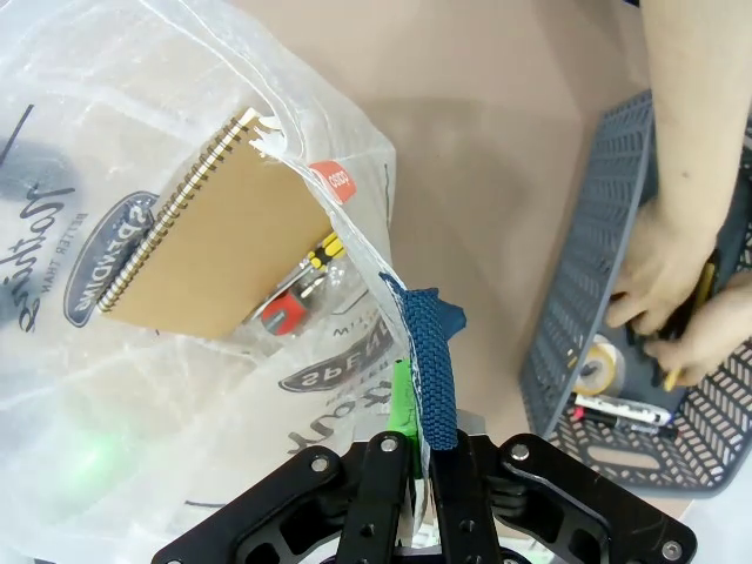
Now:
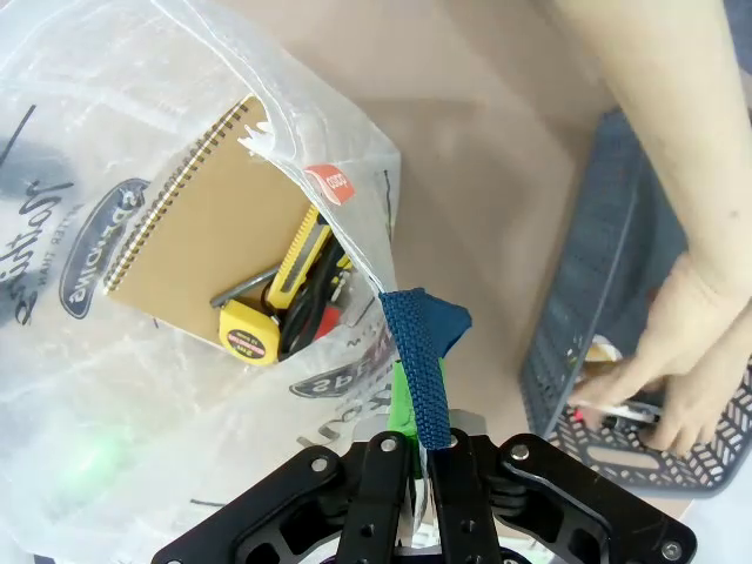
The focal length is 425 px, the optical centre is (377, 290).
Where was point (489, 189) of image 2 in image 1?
[488, 189]
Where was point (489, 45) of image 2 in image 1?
[488, 43]
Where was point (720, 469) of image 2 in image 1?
[721, 469]
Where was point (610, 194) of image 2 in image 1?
[611, 194]
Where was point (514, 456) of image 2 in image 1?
on the gripper
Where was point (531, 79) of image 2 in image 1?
[531, 78]
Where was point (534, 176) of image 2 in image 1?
[533, 176]
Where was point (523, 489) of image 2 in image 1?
on the gripper
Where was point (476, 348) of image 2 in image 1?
[476, 348]
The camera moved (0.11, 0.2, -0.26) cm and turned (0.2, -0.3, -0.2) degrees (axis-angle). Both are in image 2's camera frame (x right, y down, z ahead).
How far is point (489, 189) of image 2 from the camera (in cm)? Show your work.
Match in image 1: (488, 189)
Lens distortion: small
With the camera's turn undone = (488, 189) rotated by (-0.2, 0.3, 0.2) degrees = (491, 191)
Parallax in x = 491 - 489 = 2 px, too small to triangulate
Estimated depth ~ 35.5 cm
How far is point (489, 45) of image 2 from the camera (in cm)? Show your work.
Match in image 1: (488, 43)
Lens distortion: too large to triangulate
Estimated depth ~ 32.0 cm
